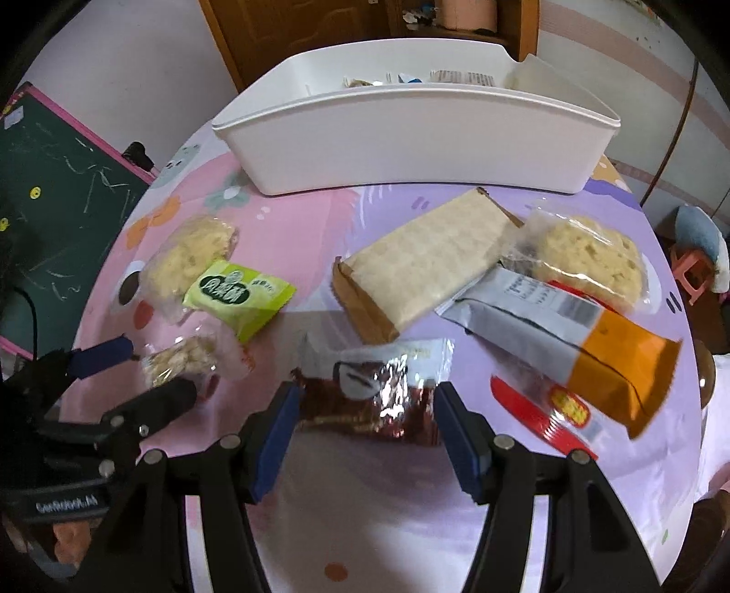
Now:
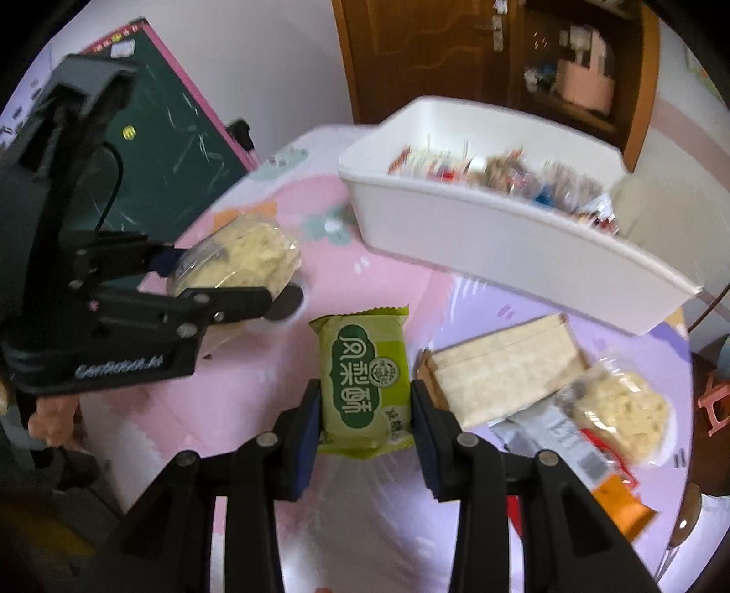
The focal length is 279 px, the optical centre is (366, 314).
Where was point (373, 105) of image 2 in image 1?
hidden
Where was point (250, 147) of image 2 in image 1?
[149, 166]
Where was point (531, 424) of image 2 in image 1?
[484, 292]
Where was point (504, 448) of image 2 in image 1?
[465, 332]
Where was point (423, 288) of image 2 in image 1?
[327, 209]
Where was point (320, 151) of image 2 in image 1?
[211, 139]
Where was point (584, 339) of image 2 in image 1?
[513, 207]
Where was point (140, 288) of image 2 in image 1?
[80, 328]
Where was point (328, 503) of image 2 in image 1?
[294, 458]
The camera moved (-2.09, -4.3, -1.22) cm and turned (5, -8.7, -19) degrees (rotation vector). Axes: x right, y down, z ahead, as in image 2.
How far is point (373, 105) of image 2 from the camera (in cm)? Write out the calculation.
In image 1: hidden, so can't triangulate
Depth ≈ 124.9 cm
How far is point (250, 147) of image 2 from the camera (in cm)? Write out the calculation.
In image 1: (149, 166)
Lens distortion: too large to triangulate
Depth ≈ 57.7 cm
